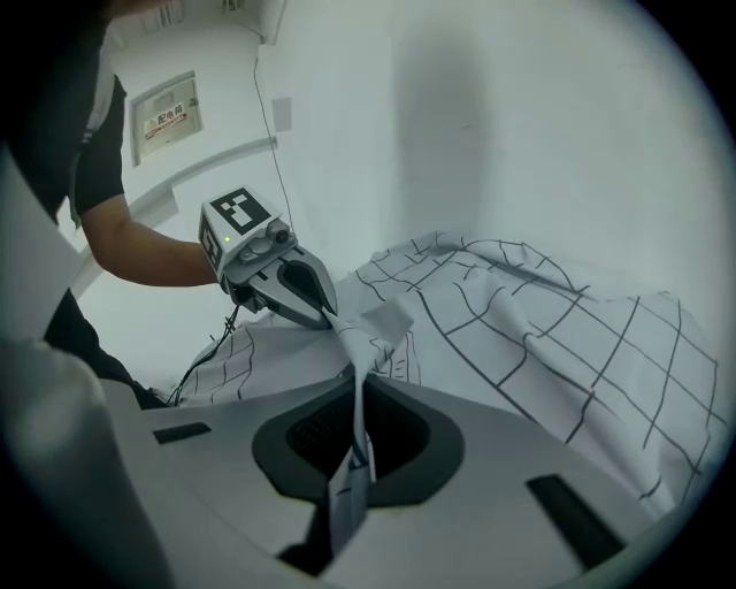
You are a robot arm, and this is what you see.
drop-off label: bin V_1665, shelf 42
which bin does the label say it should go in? V_1665
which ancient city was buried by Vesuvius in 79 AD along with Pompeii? Herculaneum
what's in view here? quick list A person's arm, a hand-held gripper with a black-and-white marker, a cloth with dark grid lines, the near gripper's jaws, a wall and a panel with a sign.
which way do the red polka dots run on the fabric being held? There are no red polka dots on the fabric; it's pale with dark grid lines.
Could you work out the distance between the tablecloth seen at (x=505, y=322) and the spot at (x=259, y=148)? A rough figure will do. 129 cm
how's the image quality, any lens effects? Fisheye distortion with dark corners, slightly soft
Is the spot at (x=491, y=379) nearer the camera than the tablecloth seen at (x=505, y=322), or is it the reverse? the spot at (x=491, y=379)
